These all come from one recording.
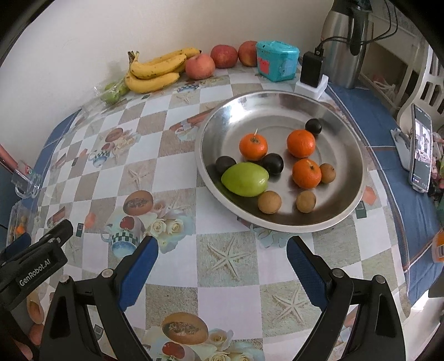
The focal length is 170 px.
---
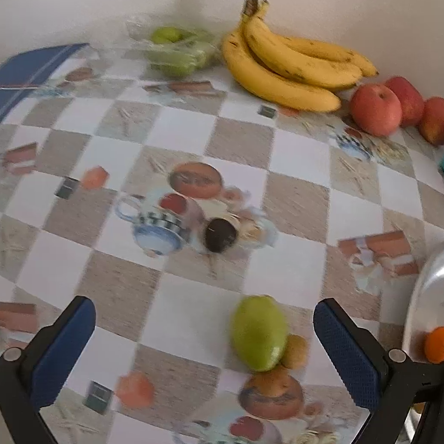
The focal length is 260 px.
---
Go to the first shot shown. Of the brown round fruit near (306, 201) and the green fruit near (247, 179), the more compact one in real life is the brown round fruit.
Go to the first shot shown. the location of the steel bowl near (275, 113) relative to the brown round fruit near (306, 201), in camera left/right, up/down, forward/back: 0.1 inches left, 5.6 inches up and 3.3 inches forward
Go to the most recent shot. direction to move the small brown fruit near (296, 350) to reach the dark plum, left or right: left
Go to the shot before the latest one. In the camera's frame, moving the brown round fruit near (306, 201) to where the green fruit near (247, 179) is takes 2.6 inches left, 0.9 inches up and 0.3 inches forward.
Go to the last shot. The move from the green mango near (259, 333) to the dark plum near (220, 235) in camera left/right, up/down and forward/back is 0.9 inches left, 2.4 inches up and 1.9 inches forward.
